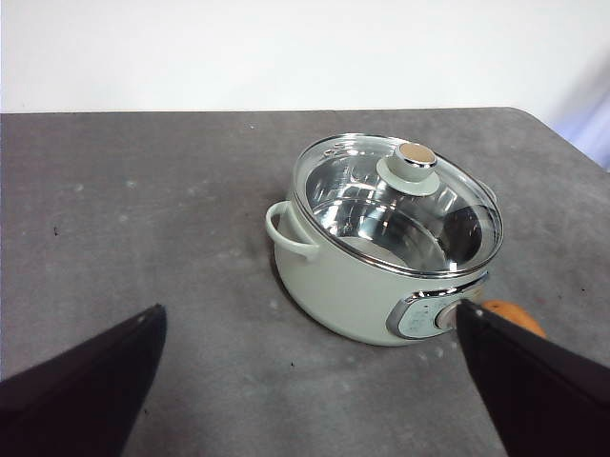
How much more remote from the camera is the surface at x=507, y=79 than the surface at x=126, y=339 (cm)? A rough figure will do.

93 cm.

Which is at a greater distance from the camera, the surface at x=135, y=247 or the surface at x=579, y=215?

The surface at x=579, y=215.

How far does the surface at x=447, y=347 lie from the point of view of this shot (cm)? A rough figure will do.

51 cm.

